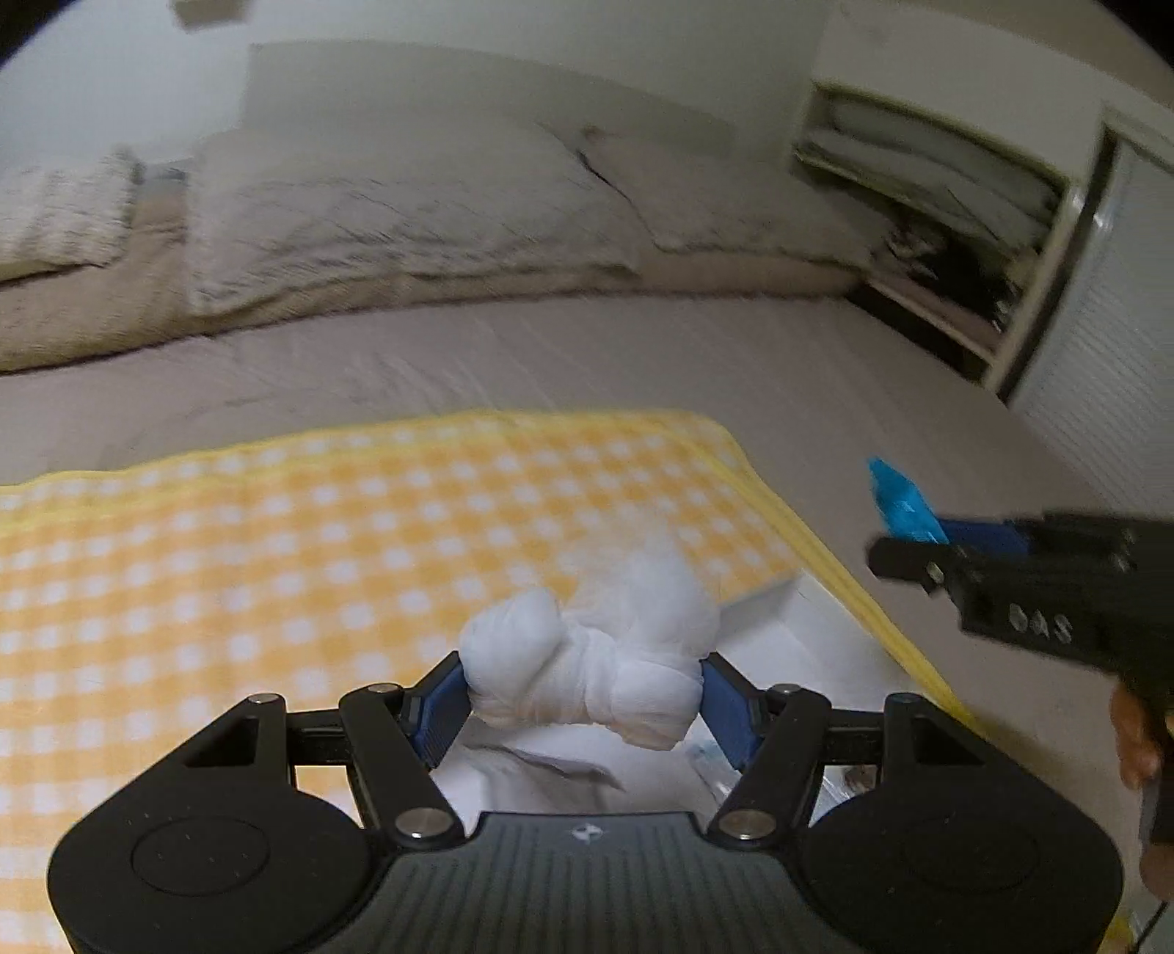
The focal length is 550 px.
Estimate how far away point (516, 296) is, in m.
0.773
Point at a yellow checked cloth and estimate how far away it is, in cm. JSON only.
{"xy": [307, 568], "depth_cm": 34.2}
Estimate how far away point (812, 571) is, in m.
0.463
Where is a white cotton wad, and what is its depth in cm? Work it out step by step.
Pixel: (617, 657)
Edge pixels: (481, 613), (713, 646)
Apparent span = √((713 - 481)² + (646 - 613)²) = 234 px
Real span ≈ 6.4 cm
Distance = focal length × real span / apparent span = 550 × 6.4 / 234 = 15.0 cm
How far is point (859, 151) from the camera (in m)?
1.043
